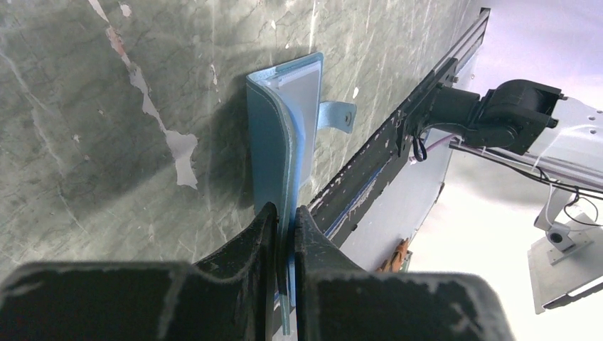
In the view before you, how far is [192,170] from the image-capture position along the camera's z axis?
16.7cm

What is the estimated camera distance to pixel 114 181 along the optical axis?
136mm

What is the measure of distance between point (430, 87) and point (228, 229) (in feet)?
1.186

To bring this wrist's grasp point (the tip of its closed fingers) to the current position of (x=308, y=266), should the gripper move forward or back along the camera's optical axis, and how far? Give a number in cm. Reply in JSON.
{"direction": "back", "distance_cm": 7.2}

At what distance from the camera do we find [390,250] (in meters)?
0.666

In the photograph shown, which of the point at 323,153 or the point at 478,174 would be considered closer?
the point at 323,153

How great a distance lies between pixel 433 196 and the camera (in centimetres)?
89.7

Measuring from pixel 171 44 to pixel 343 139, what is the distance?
19.3 cm

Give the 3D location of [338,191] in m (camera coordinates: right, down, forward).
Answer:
(0.040, 0.020, 0.331)

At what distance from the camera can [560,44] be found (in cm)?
54.7

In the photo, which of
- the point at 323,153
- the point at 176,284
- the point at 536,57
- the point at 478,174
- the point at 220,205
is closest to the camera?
the point at 176,284

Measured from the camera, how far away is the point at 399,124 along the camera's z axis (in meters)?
0.401

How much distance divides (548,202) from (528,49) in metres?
0.374

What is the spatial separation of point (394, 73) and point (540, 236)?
87.4 cm

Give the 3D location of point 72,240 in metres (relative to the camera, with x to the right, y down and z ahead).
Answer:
(-0.098, 0.029, 0.130)

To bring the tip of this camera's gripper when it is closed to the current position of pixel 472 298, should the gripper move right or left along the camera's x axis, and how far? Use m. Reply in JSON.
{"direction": "right", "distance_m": 0.024}

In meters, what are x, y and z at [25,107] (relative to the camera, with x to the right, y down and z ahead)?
(-0.093, -0.022, 0.102)

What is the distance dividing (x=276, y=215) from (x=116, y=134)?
0.076 metres

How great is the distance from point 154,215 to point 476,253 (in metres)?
1.023

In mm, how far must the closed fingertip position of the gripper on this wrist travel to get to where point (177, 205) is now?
64

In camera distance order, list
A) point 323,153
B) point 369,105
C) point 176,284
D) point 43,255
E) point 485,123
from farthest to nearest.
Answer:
point 485,123 > point 369,105 > point 323,153 > point 43,255 > point 176,284

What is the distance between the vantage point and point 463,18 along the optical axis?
470 millimetres

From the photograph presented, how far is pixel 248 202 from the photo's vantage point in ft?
0.713

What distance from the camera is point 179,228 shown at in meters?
0.175

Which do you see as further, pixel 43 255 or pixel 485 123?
pixel 485 123

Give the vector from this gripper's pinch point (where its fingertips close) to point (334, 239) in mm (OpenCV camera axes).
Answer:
(46, 62, 213)

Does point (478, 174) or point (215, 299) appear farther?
point (478, 174)
